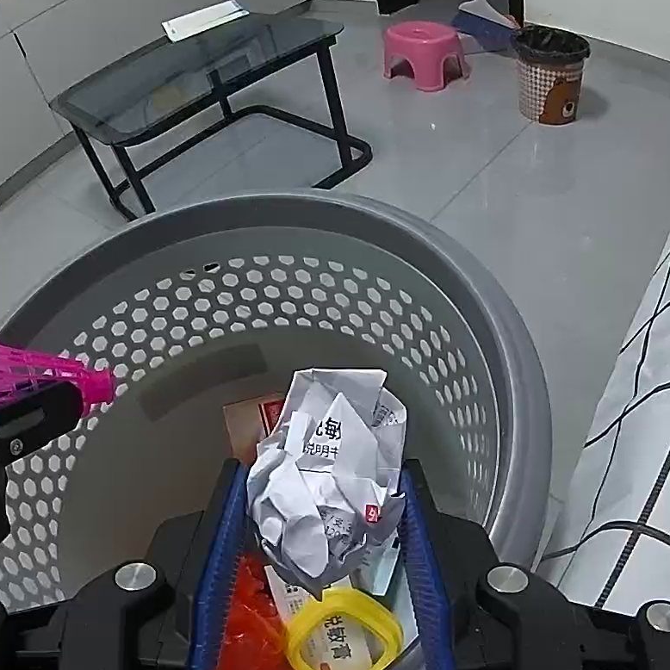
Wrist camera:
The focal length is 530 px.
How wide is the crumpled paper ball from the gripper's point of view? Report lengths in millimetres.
32
